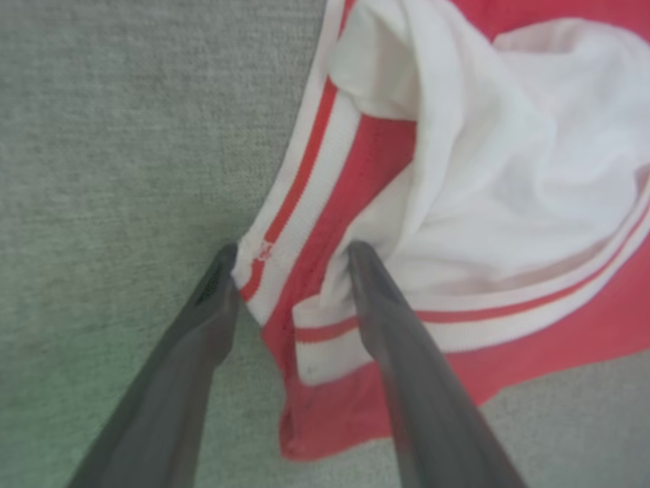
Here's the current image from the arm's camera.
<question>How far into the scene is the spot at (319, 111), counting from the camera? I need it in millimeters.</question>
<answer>The depth is 92mm.</answer>
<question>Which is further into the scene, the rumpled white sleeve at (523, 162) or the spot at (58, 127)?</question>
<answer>The rumpled white sleeve at (523, 162) is further.</answer>
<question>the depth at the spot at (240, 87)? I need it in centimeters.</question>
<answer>8.7cm.</answer>
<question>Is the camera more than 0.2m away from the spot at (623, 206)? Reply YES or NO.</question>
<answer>NO.</answer>
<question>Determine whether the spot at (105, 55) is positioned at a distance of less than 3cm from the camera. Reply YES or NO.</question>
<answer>NO.</answer>
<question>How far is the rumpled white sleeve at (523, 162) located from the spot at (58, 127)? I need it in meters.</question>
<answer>It's about 0.118m.</answer>
